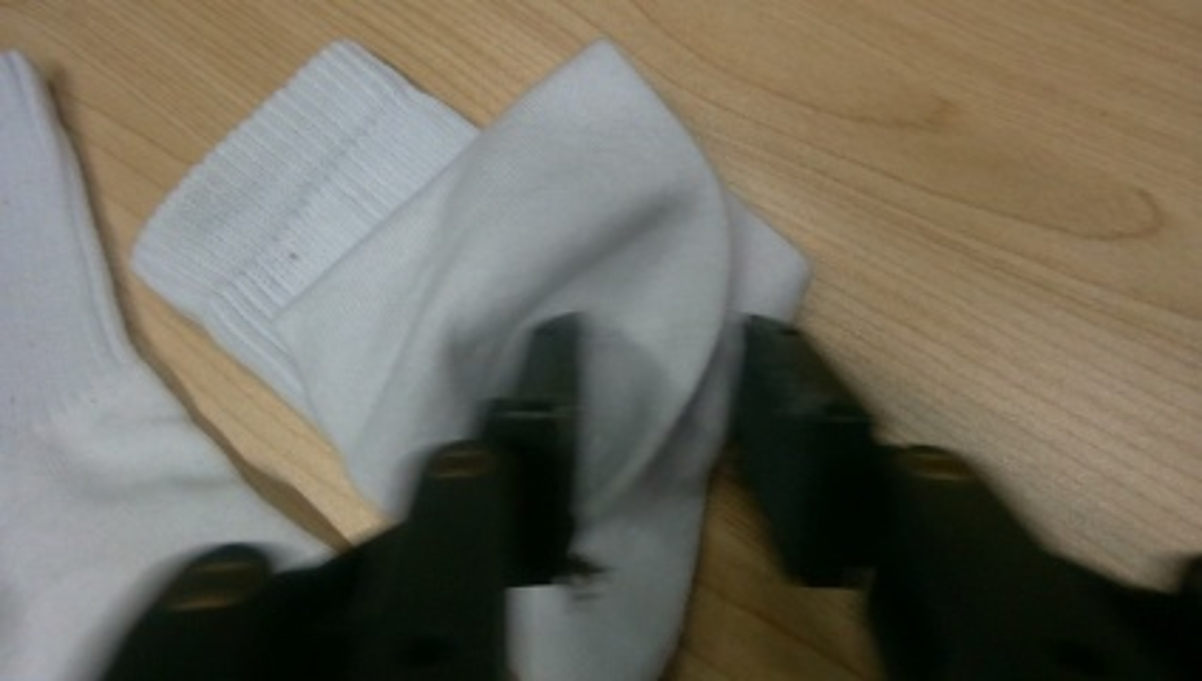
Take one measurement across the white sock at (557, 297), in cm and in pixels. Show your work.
Actual span ~ 7.7 cm
Edge pixels: (361, 483), (704, 160)
Apparent span = sqrt((704 - 361)**2 + (483 - 160)**2) = 471 px
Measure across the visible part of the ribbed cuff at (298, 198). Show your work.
Actual span ~ 7.2 cm
Edge pixels: (209, 327), (389, 69)
Apparent span = sqrt((389 - 209)**2 + (327 - 69)**2) = 315 px
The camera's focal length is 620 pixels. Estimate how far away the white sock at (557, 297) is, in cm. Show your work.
Distance = focal length * actual span / apparent span = 620 * 7.7 / 471 = 10.1 cm
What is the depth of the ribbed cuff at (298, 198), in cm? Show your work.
Distance = focal length * actual span / apparent span = 620 * 7.2 / 315 = 14.2 cm
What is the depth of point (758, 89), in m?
0.133
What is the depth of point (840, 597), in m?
0.106
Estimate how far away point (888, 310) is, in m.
0.117
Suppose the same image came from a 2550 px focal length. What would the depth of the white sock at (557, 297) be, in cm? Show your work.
Distance = focal length * actual span / apparent span = 2550 * 7.7 / 471 = 41.7 cm
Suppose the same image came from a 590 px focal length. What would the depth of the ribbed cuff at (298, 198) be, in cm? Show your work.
Distance = focal length * actual span / apparent span = 590 * 7.2 / 315 = 13.5 cm
